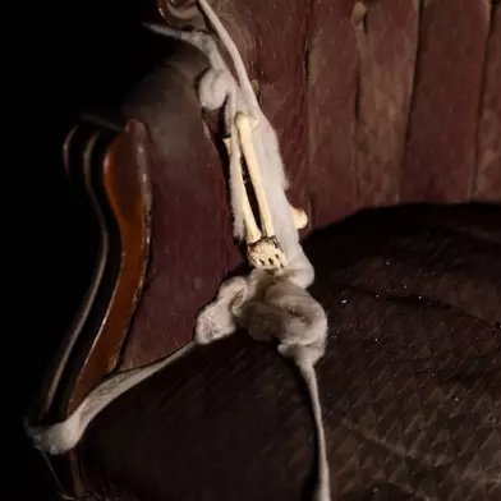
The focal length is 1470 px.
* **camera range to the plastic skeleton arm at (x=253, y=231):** 1.43 m
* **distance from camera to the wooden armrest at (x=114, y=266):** 1.32 m
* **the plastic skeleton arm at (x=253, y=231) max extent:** 0.16 m
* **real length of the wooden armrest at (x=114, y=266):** 0.34 m
